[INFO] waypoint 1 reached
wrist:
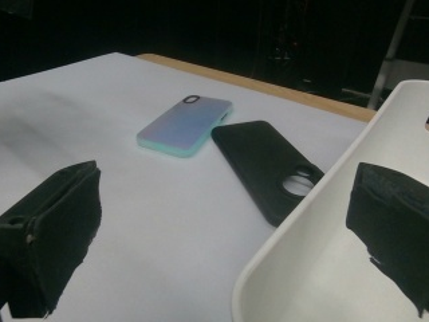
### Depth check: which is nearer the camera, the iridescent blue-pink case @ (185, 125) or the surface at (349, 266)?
the surface at (349, 266)

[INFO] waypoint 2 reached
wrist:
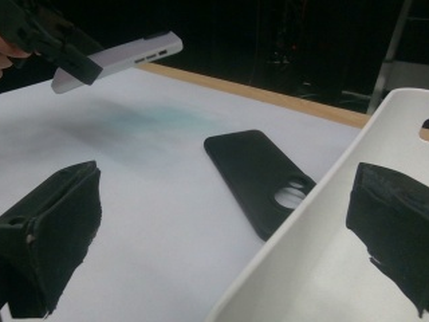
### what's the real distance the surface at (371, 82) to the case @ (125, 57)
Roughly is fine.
about 1936 mm

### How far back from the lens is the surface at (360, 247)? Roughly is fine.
about 232 mm

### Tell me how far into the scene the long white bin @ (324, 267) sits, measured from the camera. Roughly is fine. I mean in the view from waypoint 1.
about 212 mm

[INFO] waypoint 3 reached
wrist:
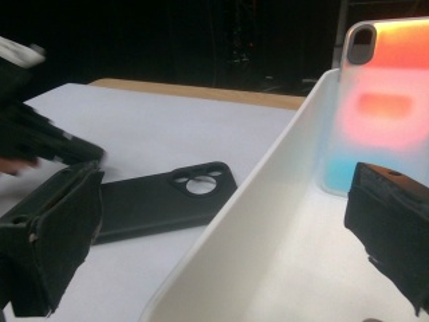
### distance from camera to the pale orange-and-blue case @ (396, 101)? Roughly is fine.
about 245 mm

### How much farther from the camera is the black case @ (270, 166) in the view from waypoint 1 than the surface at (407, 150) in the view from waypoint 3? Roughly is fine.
48 mm

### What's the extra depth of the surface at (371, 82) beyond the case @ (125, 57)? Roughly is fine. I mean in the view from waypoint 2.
about 1570 mm

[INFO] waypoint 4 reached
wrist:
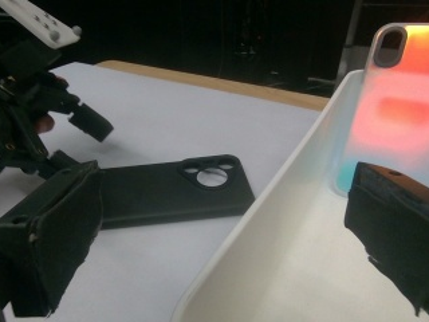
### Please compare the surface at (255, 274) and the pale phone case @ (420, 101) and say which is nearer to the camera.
the surface at (255, 274)

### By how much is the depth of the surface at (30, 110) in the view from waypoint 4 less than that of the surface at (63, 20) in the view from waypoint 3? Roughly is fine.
994 mm

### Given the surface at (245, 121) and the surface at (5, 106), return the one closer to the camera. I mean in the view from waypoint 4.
the surface at (5, 106)

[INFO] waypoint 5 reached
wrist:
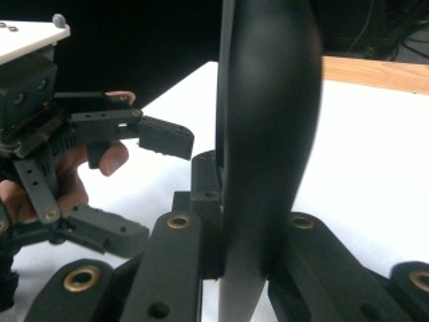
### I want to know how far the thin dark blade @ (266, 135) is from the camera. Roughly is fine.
about 45 mm

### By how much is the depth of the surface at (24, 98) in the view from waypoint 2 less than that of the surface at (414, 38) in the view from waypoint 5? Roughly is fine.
1099 mm

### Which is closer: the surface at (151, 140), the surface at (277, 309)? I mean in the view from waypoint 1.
the surface at (277, 309)

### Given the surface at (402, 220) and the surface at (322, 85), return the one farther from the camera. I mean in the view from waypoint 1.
the surface at (322, 85)

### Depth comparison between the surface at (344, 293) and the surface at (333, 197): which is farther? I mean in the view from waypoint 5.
the surface at (333, 197)

